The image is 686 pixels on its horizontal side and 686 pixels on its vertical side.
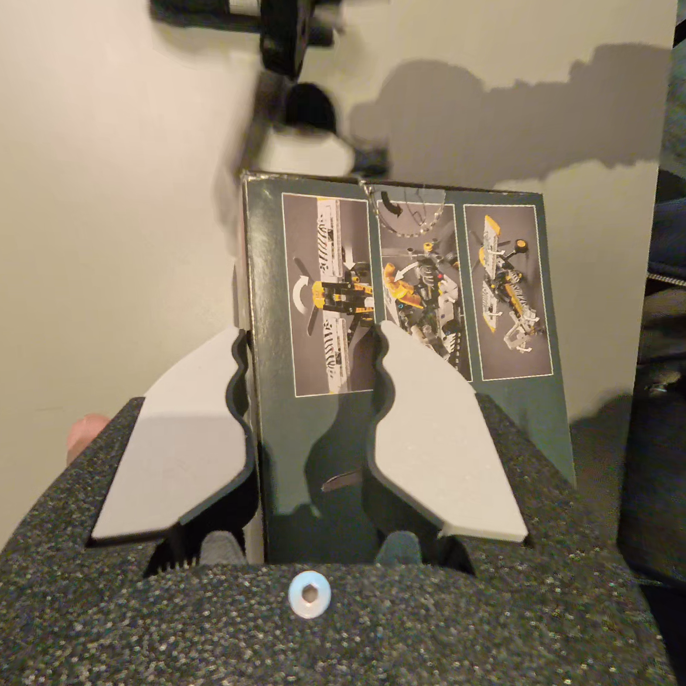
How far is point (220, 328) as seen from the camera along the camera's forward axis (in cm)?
20.7

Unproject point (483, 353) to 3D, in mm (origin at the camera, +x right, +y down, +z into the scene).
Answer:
(60, 5, 160)

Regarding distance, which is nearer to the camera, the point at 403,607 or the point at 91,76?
the point at 403,607

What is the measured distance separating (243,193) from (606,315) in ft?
1.022

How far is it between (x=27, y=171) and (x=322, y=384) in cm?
20.5

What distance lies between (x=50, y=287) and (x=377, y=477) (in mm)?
208

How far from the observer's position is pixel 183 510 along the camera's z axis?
6.1 centimetres

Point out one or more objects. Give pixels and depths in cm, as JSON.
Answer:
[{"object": "pale table", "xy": [30, 163], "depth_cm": 18.3}, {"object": "dark green box", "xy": [406, 298], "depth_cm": 15.2}]

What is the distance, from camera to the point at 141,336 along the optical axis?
0.192 m

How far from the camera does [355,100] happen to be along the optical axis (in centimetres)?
25.7

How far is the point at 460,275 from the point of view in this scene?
16.2 centimetres

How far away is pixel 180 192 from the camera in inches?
8.22

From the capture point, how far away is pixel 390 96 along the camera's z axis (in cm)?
26.7

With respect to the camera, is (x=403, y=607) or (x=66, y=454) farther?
(x=66, y=454)

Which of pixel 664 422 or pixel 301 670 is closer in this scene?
pixel 301 670

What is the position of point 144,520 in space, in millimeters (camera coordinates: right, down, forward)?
(-36, 32, 59)

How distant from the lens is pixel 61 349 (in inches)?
6.97

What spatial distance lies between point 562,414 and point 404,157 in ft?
0.659
